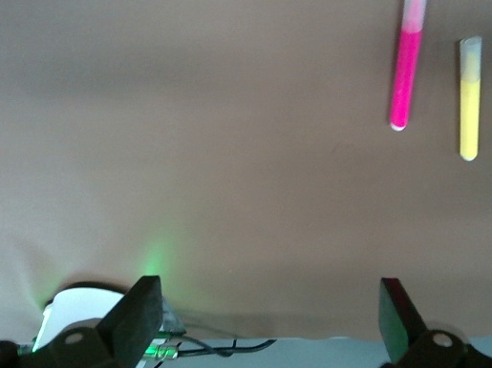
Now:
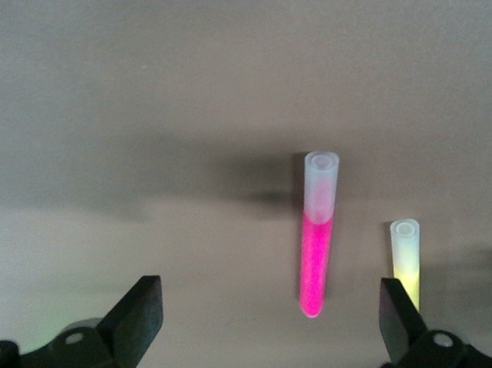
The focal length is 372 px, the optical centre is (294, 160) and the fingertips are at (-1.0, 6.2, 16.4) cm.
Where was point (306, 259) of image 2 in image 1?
[400, 71]
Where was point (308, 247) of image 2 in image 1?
[402, 58]
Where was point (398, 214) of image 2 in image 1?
[467, 33]
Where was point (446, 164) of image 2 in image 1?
out of view
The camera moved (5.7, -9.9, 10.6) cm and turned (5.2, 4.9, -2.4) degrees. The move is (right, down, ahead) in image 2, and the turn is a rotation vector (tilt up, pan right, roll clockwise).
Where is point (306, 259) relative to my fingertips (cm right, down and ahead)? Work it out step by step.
In image 1: (400, 71)
Lens distortion: small
With the camera's turn undone = (400, 71) rotated by (-5.2, -4.9, 2.4) degrees = (368, 111)
Parallax in y = 111 - 259 = -148 px
Pixels from centre = 111 - 160 = -49 px
Depth = (focal length * move down - pixels from centre * move ahead) / parallax = (372 * (-9.9) - (-49) * 10.6) / (-148) = (-3682.8 - (-519.4)) / (-148) = -3163.4 / (-148) = 21.4 cm
Right of the camera = (x - centre x) * depth / focal length = (306 - 294) * 21.4 / 372 = 0.7 cm
Down from the camera = (y - centre y) * depth / focal length = (259 - 160) * 21.4 / 372 = 5.7 cm
Offset = (right, down, depth) - fingertips = (0.7, 5.7, 21.4) - (-1.0, 6.2, 16.4) = (1.7, -0.5, 5.0) cm
If I closed now, would that point be between the fingertips? no
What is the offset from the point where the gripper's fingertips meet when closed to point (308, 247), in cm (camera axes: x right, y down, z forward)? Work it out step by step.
In image 1: (402, 58)
Lens distortion: small
With the camera's turn undone = (402, 58) rotated by (-5.2, -4.9, 2.4) degrees = (370, 99)
Parallax in y = 99 - 247 = -148 px
Pixels from centre = 99 - 160 = -61 px
Depth = (focal length * move down - pixels from centre * move ahead) / parallax = (372 * (-9.9) - (-61) * 10.6) / (-148) = (-3682.8 - (-646.6)) / (-148) = -3036.2 / (-148) = 20.5 cm
Right of the camera = (x - centre x) * depth / focal length = (308 - 294) * 20.5 / 372 = 0.8 cm
Down from the camera = (y - centre y) * depth / focal length = (247 - 160) * 20.5 / 372 = 4.8 cm
Offset = (right, down, depth) - fingertips = (0.8, 4.8, 20.5) - (-1.0, 6.2, 16.4) = (1.8, -1.4, 4.1) cm
If I closed now, would that point be between the fingertips? no
